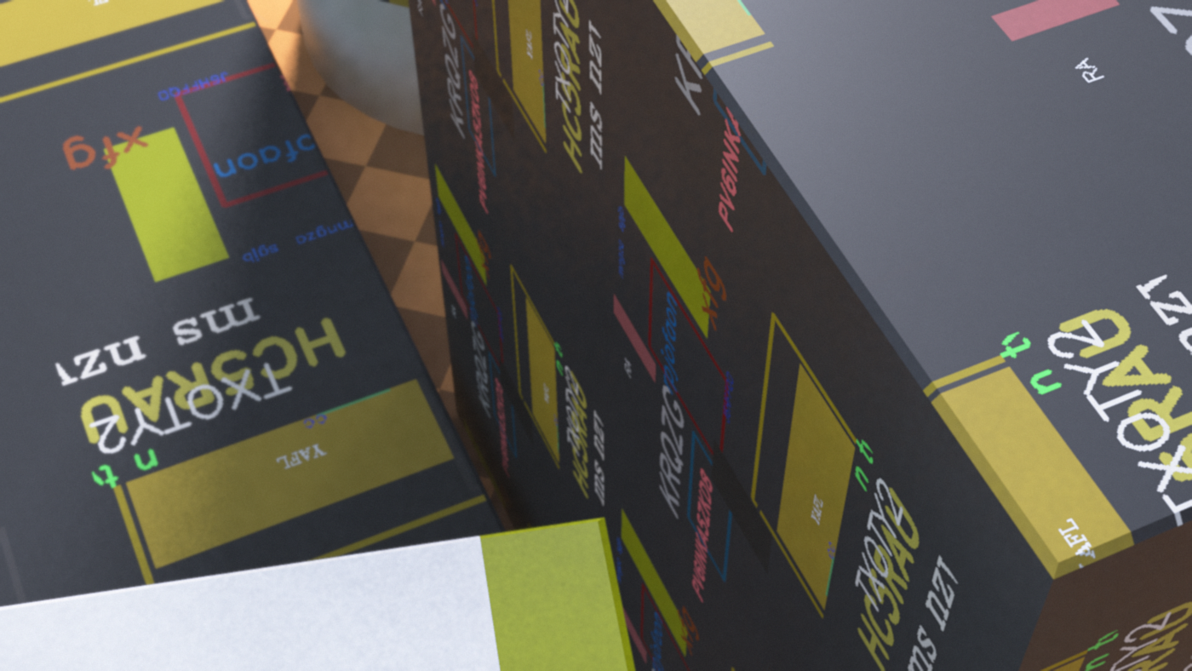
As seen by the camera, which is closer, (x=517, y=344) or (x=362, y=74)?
(x=517, y=344)

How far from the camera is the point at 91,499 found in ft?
1.11

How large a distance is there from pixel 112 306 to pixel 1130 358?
0.26m

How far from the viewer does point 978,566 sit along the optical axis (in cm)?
15.7

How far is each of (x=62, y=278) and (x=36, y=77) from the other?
0.195 feet

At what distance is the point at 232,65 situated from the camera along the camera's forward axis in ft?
1.34

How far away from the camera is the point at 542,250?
0.26m

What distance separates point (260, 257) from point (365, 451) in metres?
0.05

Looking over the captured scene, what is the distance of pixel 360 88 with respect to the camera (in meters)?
0.43

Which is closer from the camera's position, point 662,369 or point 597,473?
point 662,369

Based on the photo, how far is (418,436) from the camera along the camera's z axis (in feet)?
1.14

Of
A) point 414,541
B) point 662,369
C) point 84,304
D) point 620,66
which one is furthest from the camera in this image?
point 84,304

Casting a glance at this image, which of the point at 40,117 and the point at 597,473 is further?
the point at 40,117

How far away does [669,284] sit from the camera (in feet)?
0.69

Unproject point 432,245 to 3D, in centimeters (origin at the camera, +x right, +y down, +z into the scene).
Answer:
(-3.6, -2.0, 40.9)

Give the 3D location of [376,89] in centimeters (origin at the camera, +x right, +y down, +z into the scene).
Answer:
(-5.1, -5.7, 42.4)

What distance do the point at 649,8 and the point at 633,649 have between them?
0.457 ft

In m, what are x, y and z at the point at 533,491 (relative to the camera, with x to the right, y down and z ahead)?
(-0.011, 0.028, 0.332)

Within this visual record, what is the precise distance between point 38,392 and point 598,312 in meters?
0.15

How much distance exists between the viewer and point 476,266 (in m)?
0.31

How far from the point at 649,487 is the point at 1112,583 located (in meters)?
0.11

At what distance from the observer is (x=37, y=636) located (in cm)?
17.5

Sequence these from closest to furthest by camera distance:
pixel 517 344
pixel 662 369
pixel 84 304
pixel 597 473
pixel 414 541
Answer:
pixel 662 369 → pixel 597 473 → pixel 517 344 → pixel 414 541 → pixel 84 304
